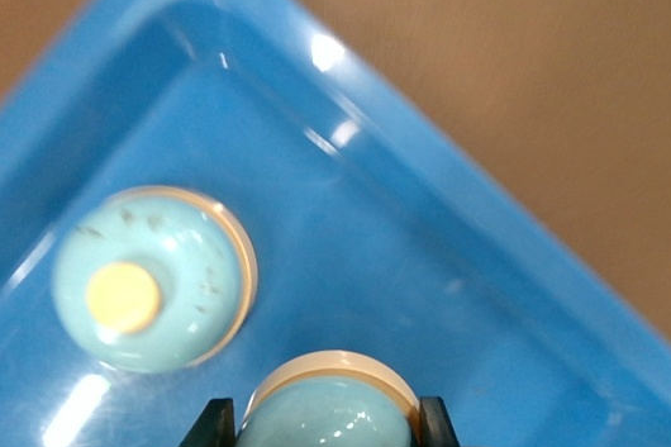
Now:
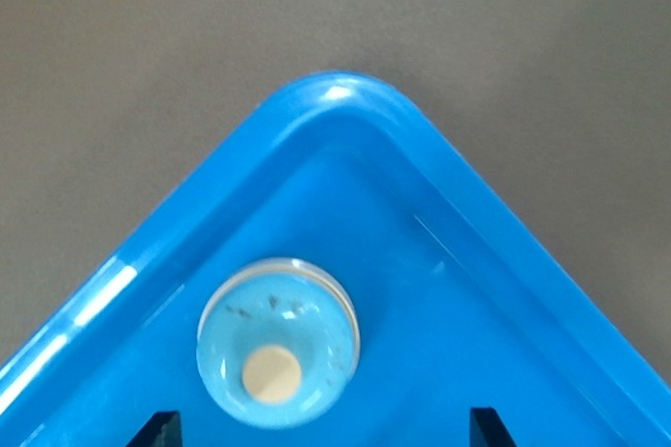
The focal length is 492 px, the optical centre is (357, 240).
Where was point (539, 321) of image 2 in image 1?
[456, 233]
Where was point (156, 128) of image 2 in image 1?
[14, 52]
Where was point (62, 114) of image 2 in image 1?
out of view
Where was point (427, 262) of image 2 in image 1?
[327, 182]
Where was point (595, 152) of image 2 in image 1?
[510, 47]
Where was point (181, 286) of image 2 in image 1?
[51, 225]
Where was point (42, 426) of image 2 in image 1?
out of view
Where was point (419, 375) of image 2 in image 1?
[332, 314]
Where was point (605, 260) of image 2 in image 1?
[536, 169]
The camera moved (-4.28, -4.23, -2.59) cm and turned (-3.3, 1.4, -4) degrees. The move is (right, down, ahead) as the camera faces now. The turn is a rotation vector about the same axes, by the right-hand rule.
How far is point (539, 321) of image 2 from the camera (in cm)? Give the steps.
Match in image 1: (456, 233)
Lens distortion: small
Corrected for the turn = (456, 233) rotated by (3.3, -1.4, 4) degrees = (445, 211)
Parallax in y = 211 - 321 = -110 px
Pixels from centre = 211 - 240 = -29 px
Depth = (focal length * move down - pixels from centre * move ahead) / parallax = (492 * (-4.23) - (-29) * (-2.59)) / (-110) = (-2081.16 - 75.11) / (-110) = -2156.27 / (-110) = 19.6 cm
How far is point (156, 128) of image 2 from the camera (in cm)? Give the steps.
Match in image 1: (14, 52)
Lens distortion: small
Corrected for the turn = (14, 52) rotated by (3.3, -1.4, 4) degrees = (2, -10)
Parallax in x = 2 - 156 = -154 px
Pixels from centre = 2 - 357 = -355 px
Depth = (focal length * move right - pixels from centre * move ahead) / parallax = (492 * (-4.28) - (-355) * (-2.59)) / (-154) = (-2105.76 - 919.45) / (-154) = -3025.21 / (-154) = 19.6 cm
